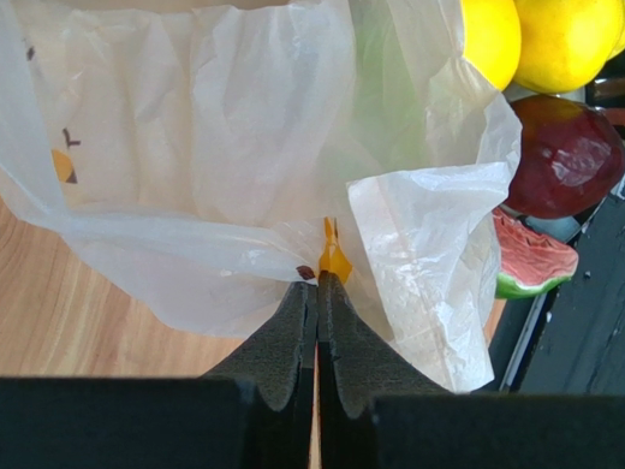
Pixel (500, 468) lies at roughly 3.1 centimeters from the camera.
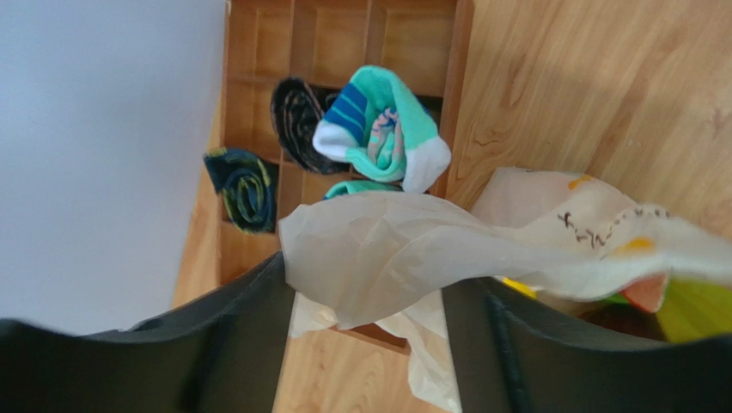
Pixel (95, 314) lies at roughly 45.2 centimeters from the camera.
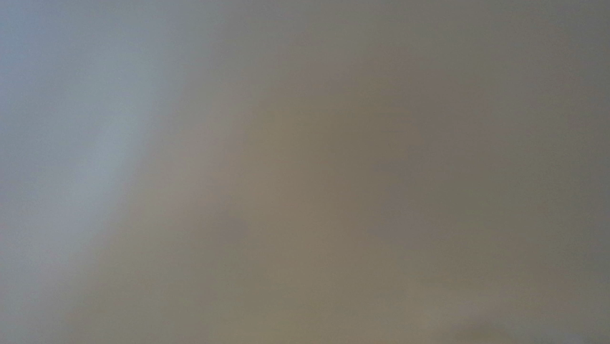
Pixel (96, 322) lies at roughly 4.7 centimeters from the camera.
